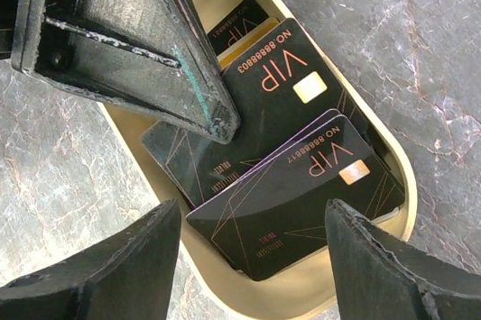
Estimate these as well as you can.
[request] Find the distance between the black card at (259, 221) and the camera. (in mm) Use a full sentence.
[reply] The camera sees the black card at (259, 221) at a depth of 171mm.
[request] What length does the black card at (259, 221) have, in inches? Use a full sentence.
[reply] In real life, the black card at (259, 221) is about 3.2in long.
